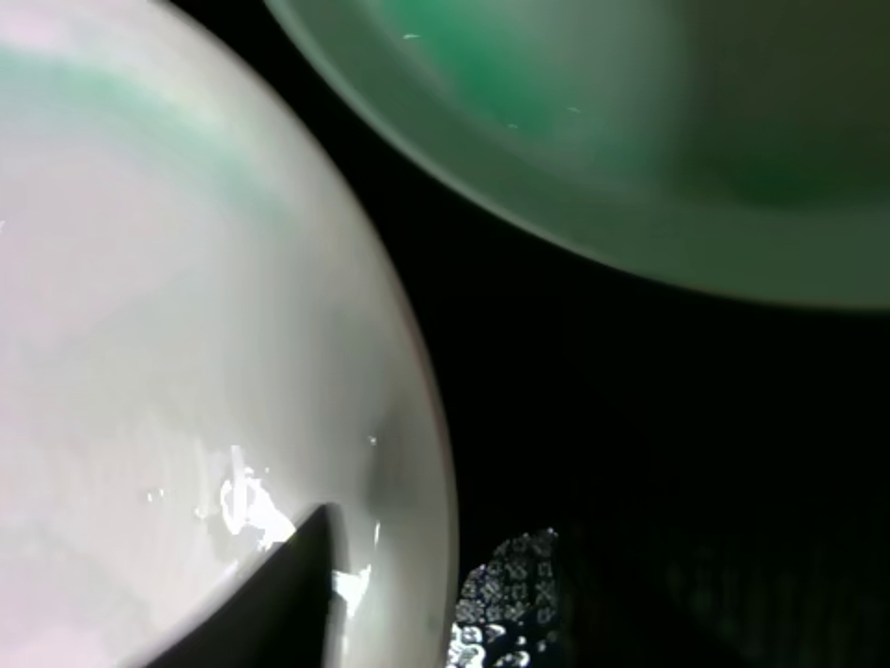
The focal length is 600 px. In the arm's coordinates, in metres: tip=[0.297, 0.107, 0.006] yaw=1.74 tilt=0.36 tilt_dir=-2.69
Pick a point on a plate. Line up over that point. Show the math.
Plate: at (75, 334)
Going straight down, the gripper lands at: (441, 534)
Offset right in the image ~ -0.070 m
Offset up in the image ~ 0.031 m
Image right, in the arm's axes = (cos(yaw), sin(yaw)) = (cos(1.74), sin(1.74)) = (-0.168, 0.986)
Image up, in the arm's axes = (-sin(yaw), cos(yaw)) = (-0.986, -0.168)
Move = offset right * image right + offset up * image up = -0.070 * (-0.168, 0.986) + 0.031 * (-0.986, -0.168) = (-0.019, -0.074) m
Target = tip + move = (0.297, 0.107) + (-0.019, -0.074) = (0.278, 0.033) m
Length of the move = sqrt((-0.019)**2 + (-0.074)**2) = 0.076 m
Lined up already (within 0.02 m)? 0.076 >= 0.02, so no
